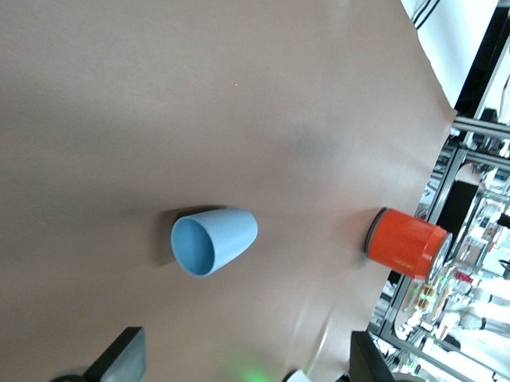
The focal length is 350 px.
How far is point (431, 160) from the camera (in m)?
1.369
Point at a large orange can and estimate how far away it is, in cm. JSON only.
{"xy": [407, 244], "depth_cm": 100.2}
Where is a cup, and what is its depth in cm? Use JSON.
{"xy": [206, 250], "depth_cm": 45.8}
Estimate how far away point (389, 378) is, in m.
0.114
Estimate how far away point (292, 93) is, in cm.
53.6
